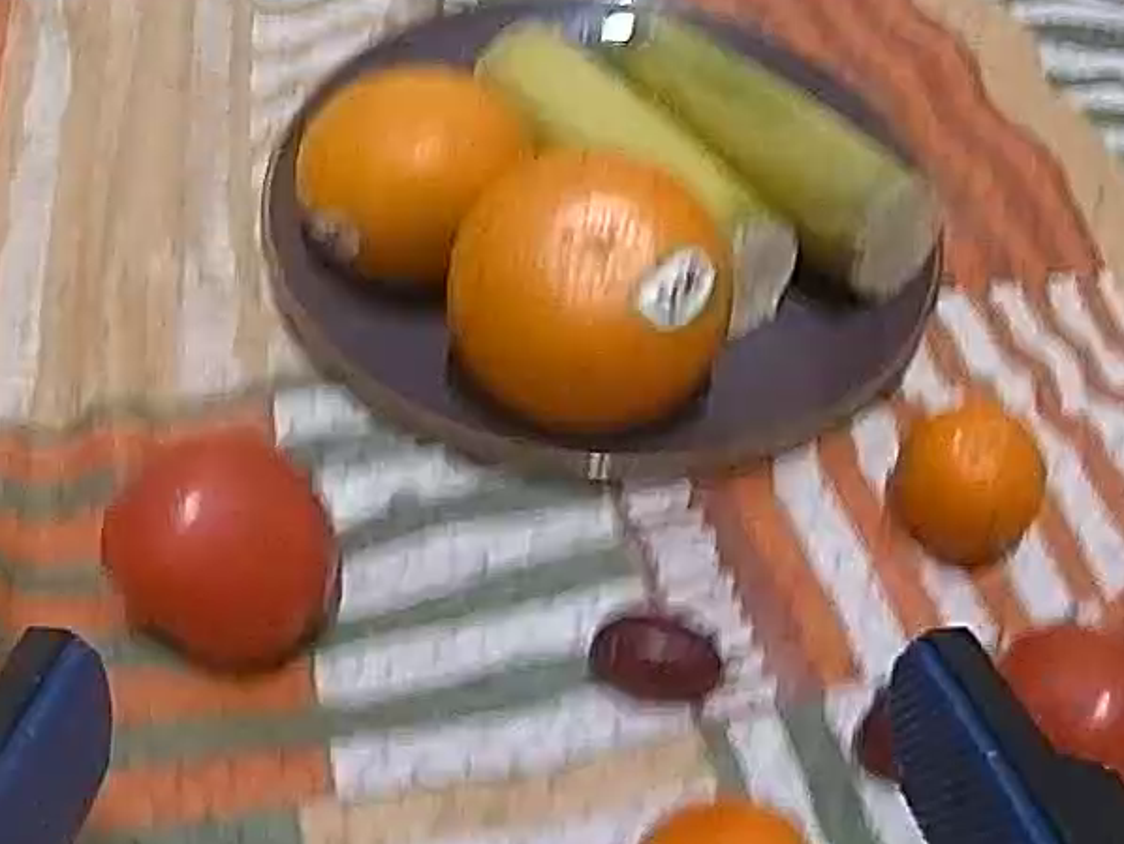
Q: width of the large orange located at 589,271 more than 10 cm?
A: no
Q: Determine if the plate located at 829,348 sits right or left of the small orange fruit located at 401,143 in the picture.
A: right
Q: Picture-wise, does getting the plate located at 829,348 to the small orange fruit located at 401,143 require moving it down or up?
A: up
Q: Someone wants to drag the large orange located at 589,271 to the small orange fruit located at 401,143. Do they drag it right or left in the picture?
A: left
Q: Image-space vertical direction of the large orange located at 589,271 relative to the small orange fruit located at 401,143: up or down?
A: down
